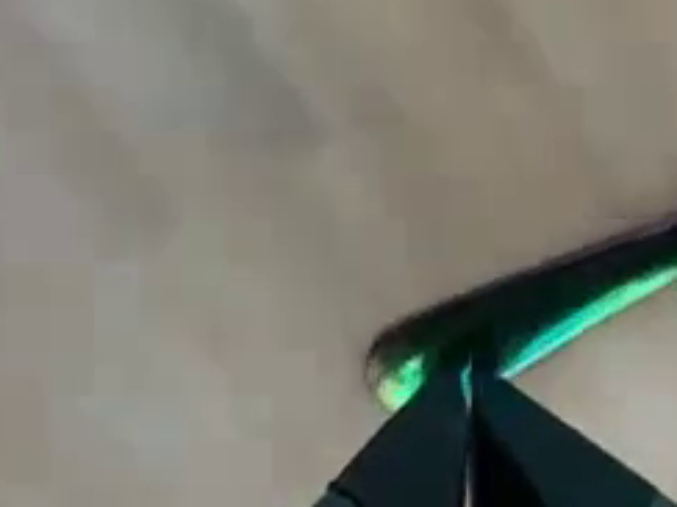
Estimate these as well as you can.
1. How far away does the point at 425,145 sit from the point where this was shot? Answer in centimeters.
11 centimeters
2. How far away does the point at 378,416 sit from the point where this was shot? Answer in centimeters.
13 centimeters
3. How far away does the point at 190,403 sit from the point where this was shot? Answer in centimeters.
13 centimeters
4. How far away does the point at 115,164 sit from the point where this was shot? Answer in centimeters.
12 centimeters
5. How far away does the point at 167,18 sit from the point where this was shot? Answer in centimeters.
11 centimeters
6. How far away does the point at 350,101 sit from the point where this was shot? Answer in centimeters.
11 centimeters
